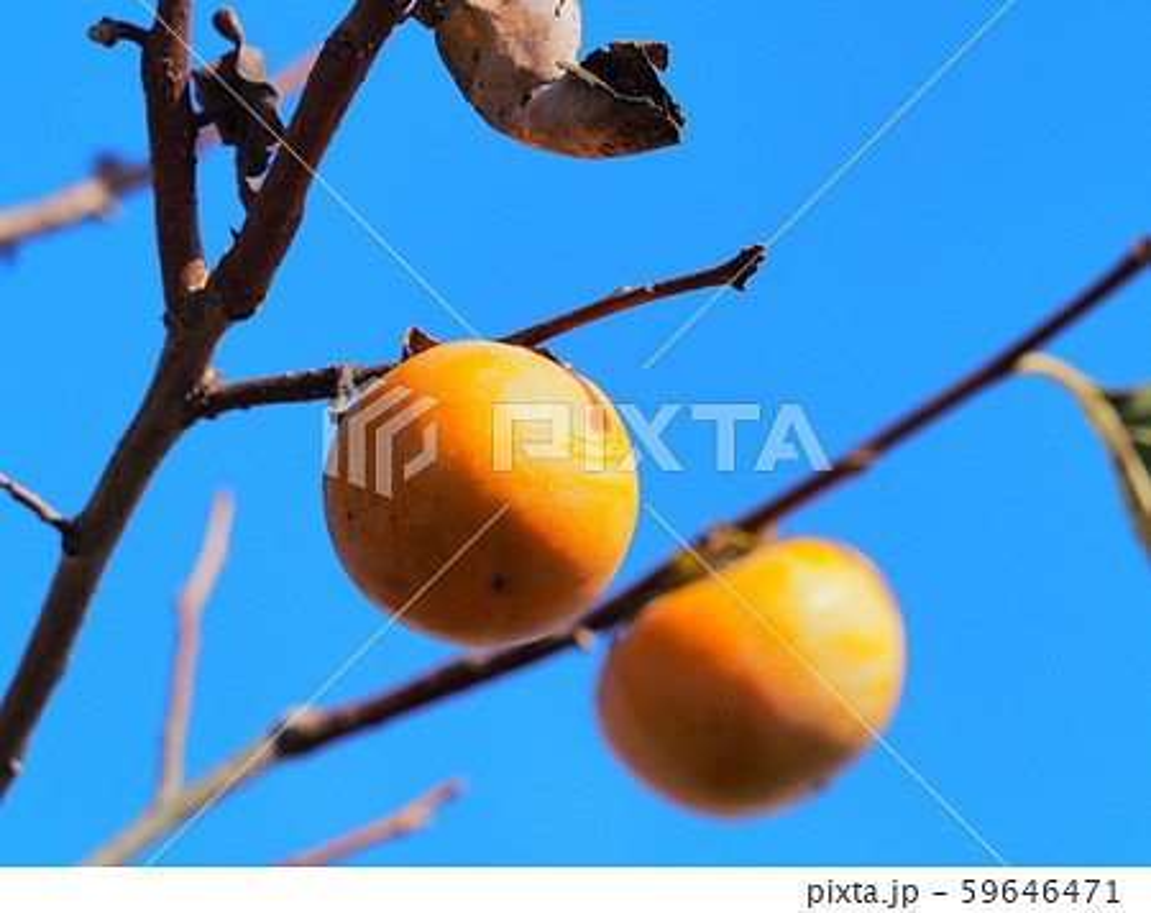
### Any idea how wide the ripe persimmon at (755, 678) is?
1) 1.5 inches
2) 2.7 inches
2

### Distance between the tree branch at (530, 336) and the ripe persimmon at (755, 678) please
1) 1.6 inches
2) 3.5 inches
2

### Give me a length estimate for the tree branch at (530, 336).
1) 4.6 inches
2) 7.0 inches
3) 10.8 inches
1

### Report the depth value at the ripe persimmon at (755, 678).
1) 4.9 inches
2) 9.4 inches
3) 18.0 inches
3

